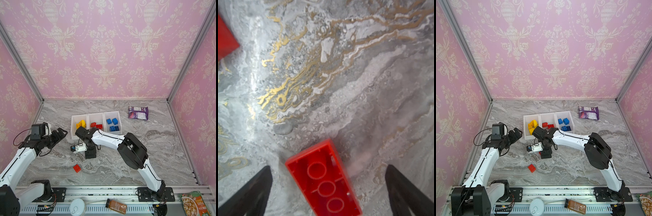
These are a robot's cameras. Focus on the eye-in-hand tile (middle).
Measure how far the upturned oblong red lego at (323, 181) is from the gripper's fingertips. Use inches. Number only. 0.3
